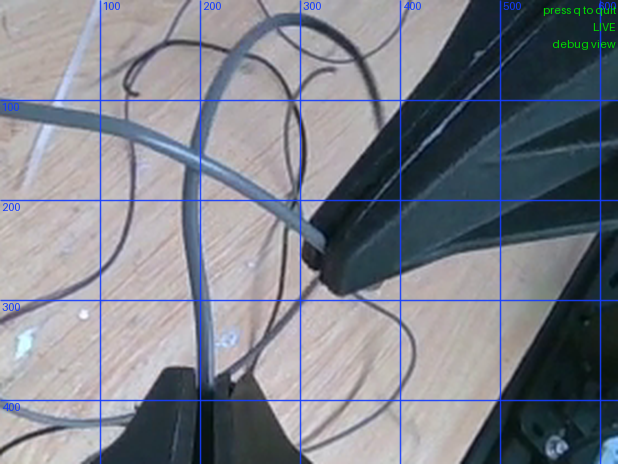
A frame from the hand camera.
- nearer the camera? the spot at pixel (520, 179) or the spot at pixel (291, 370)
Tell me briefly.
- The spot at pixel (520, 179) is closest.
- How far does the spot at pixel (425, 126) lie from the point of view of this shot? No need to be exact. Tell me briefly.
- Looks like 166 mm.
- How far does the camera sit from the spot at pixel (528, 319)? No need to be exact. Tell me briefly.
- The spot at pixel (528, 319) sits about 614 mm away.
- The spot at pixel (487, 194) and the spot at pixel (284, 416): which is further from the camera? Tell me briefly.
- The spot at pixel (284, 416) is deeper.
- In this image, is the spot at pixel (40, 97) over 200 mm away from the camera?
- Yes
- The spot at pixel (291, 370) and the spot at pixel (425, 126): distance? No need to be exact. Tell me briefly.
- It's about 345 mm.
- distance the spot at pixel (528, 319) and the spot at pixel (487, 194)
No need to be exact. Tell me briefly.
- That's roughly 456 mm.
